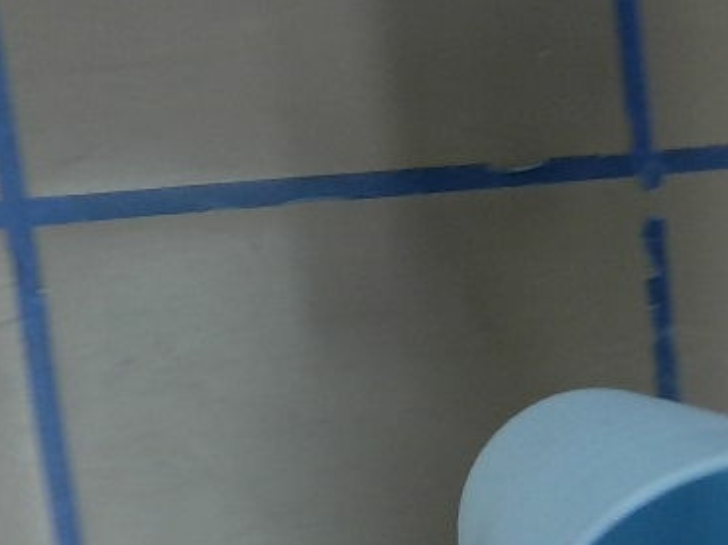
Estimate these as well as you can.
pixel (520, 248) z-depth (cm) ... 36
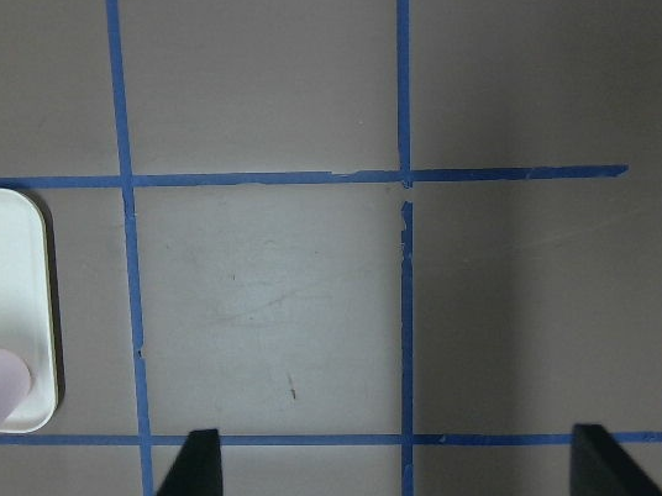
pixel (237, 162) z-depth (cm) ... 49
